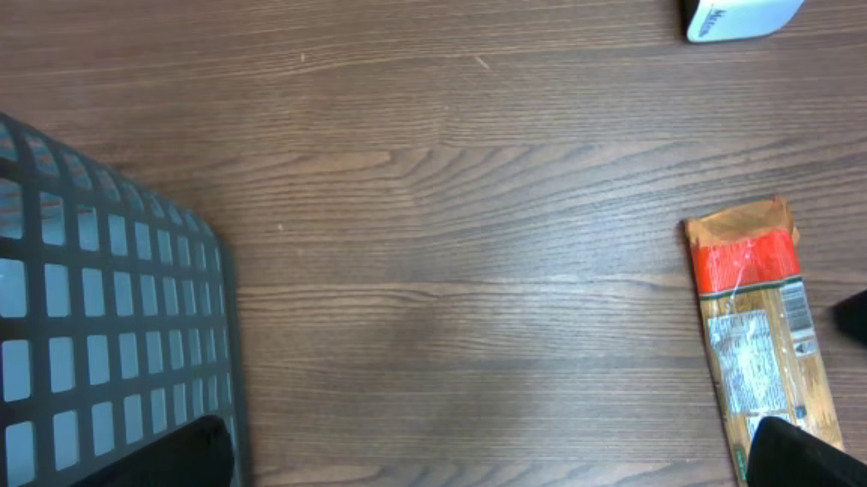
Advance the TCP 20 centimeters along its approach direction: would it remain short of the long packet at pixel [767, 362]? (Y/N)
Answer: Y
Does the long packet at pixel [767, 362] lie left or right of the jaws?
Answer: Right
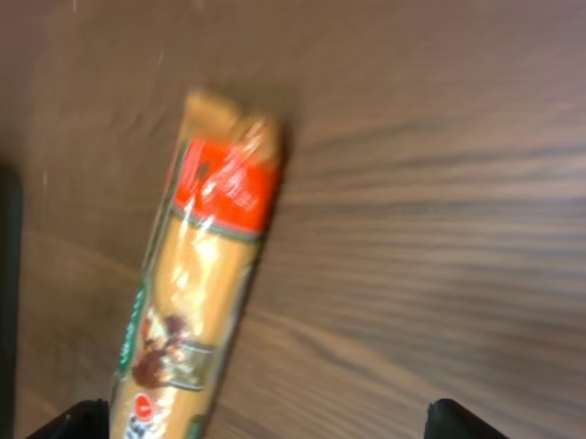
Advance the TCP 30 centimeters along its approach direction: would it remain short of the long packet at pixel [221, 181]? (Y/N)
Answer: N
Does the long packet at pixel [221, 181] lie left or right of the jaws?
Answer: Left
